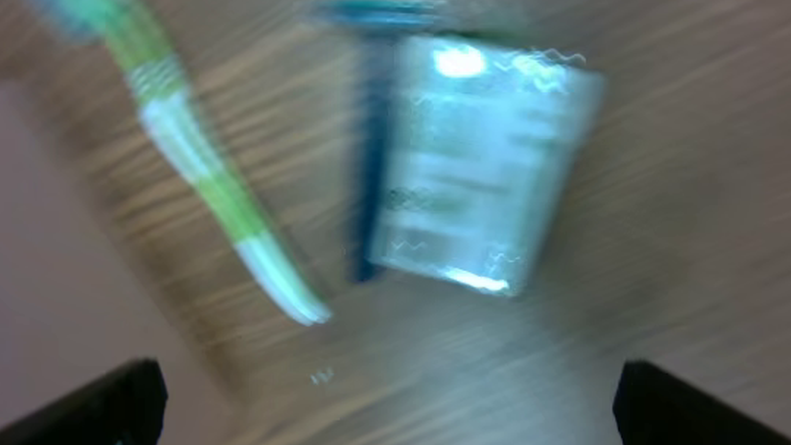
<question>For alignment with the toothbrush at column 91, row 8, how should the TCP move across and up or down in its own frame in cm? Return JSON. Count right and up as positive.</question>
<answer>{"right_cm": -12.4, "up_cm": 6.7}</answer>
<question>How far must the end effector move forward until its tips are level with the toothbrush at column 91, row 8 in cm? Return JSON.</question>
<answer>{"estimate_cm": 14.4}</answer>
